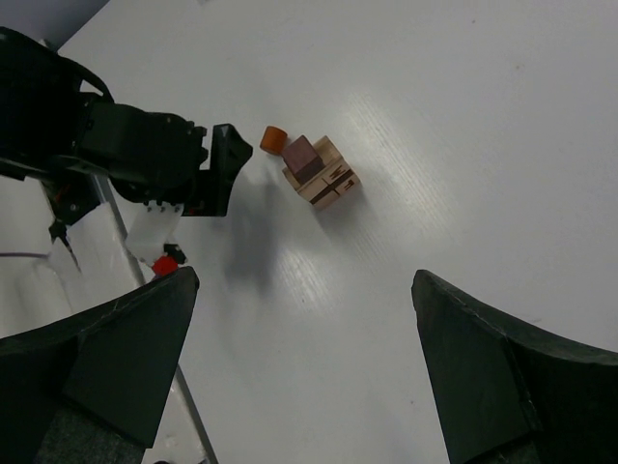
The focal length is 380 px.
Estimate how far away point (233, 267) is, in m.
0.50
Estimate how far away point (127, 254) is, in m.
0.56
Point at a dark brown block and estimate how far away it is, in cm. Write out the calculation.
Pixel: (303, 161)
Edges: (290, 144), (313, 176)
Span in the image = sqrt((313 - 290)^2 + (176 - 144)^2) = 39 px
Real span ≈ 3.9 cm
Distance from the camera = focal length * real span / span in the image = 380 * 3.9 / 39 = 38.0 cm
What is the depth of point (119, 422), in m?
0.09
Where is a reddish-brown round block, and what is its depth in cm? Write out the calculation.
Pixel: (275, 137)
Edges: (269, 152), (278, 128)
Span in the image = sqrt((278 - 269)^2 + (152 - 128)^2) = 26 px
Real span ≈ 3.4 cm
Distance from the camera = focal length * real span / span in the image = 380 * 3.4 / 26 = 49.7 cm
